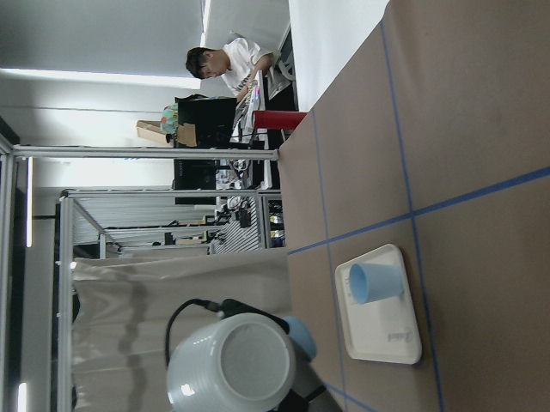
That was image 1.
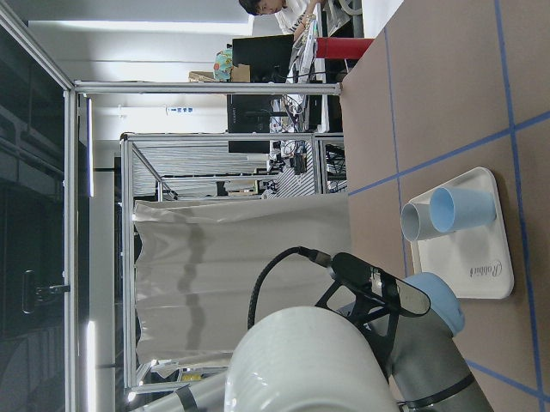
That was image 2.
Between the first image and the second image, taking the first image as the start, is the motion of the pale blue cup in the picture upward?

yes

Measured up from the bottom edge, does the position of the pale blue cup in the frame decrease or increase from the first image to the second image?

increase

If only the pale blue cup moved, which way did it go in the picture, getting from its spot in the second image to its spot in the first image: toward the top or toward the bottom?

toward the bottom

